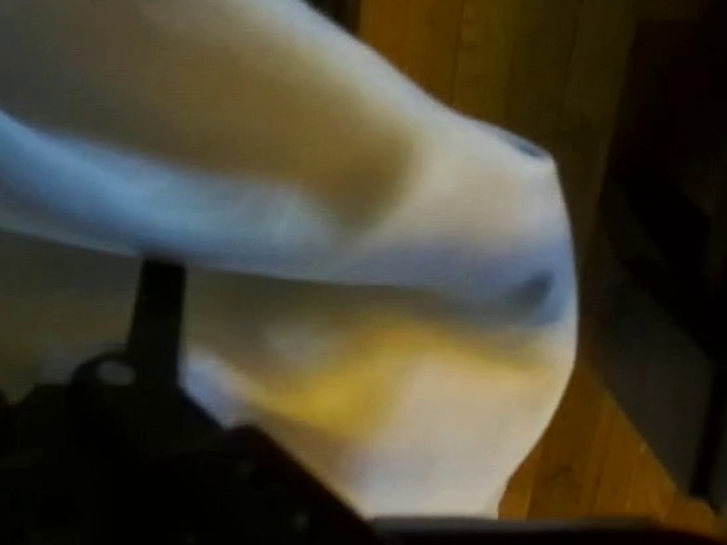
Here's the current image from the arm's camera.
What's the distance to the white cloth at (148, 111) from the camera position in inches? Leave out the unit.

5.6

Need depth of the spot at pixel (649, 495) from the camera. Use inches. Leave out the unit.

60.6

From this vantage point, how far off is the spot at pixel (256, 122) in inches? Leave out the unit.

5.6

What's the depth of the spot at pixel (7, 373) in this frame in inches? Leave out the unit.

6.3

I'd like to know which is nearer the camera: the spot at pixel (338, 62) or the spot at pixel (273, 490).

spot at pixel (273, 490)

